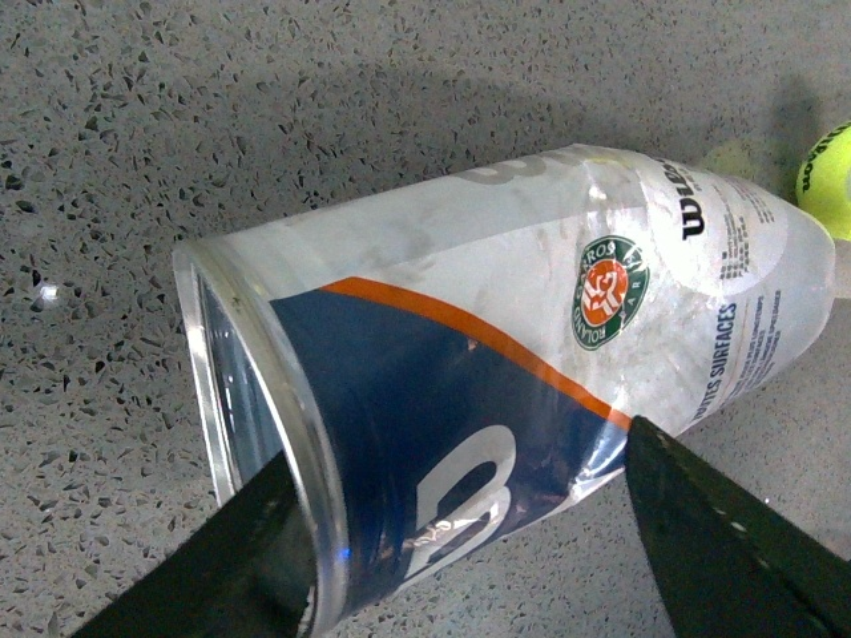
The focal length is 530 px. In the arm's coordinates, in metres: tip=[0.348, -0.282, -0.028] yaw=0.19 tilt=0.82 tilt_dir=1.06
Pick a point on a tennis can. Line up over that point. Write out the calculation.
Tennis can: pixel (505, 346)
Spot straight below the gripper: (471, 438)
Offset right in the picture ~ 0.001 m
Offset up in the picture ~ 0.018 m
Picture right, in the arm's axes = (cos(yaw), sin(yaw)) = (cos(0.19), sin(0.19)) = (0.982, 0.189)
Picture up, in the arm's axes = (-sin(yaw), cos(yaw)) = (-0.189, 0.982)
Move = offset right * picture right + offset up * picture up = 0.001 * (0.982, 0.189) + 0.018 * (-0.189, 0.982) = (-0.002, 0.018) m
Target = tip + move = (0.348, -0.282) + (-0.002, 0.018) = (0.346, -0.264) m
Distance to move = sqrt((-0.002)**2 + 0.018**2) = 0.018 m
Lined up to begin with (within 0.02 m)? 0.018 < 0.02, so yes
